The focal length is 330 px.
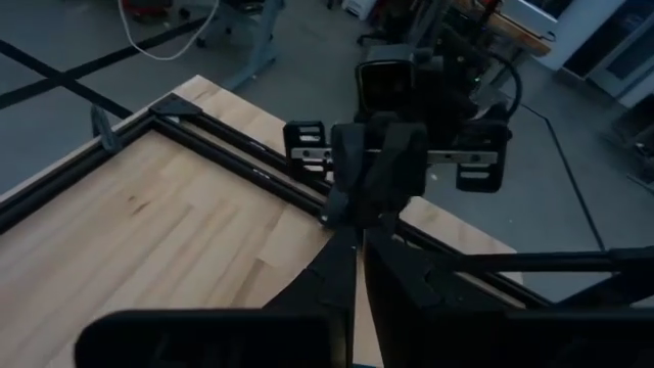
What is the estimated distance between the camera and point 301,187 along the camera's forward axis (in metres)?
0.56

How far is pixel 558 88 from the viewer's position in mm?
5439

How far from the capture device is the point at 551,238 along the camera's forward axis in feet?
8.01

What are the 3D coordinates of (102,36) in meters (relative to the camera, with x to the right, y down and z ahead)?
(-1.368, -0.910, 1.974)

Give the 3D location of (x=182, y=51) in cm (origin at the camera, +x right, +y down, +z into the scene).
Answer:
(-96.9, -89.4, 216.7)

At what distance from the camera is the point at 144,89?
181.7 centimetres

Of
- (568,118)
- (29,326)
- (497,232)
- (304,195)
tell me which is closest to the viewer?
(29,326)

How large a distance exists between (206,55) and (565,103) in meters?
5.41

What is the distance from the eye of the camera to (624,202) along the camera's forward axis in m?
3.53

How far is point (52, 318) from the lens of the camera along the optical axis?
321 millimetres

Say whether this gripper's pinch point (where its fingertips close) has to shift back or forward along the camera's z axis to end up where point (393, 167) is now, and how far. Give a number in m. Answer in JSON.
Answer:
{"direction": "forward", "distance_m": 0.136}

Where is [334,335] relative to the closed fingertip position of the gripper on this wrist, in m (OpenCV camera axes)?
(-0.010, -0.002, -0.073)

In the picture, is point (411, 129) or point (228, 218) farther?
point (228, 218)

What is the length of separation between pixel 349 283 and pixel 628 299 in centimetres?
58.6

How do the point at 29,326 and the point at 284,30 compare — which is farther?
the point at 284,30

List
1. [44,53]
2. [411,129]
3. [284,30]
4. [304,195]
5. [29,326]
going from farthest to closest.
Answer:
1. [284,30]
2. [44,53]
3. [304,195]
4. [29,326]
5. [411,129]

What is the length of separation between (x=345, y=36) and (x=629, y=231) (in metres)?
3.41

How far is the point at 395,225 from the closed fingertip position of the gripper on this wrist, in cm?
47.5

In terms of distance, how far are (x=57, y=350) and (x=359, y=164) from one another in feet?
1.08

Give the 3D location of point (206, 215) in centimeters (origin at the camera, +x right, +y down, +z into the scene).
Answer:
(-17.3, 4.0, 46.6)

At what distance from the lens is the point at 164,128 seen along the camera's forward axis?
526 mm

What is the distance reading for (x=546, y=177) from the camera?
123.91 inches

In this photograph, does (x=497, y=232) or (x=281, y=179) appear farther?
(x=497, y=232)

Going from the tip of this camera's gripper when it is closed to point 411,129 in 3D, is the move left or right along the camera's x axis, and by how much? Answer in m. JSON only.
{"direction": "right", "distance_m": 0.052}

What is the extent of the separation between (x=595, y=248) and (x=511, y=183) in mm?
805

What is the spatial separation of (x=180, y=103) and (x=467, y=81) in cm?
45.9

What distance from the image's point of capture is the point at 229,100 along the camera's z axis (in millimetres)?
649
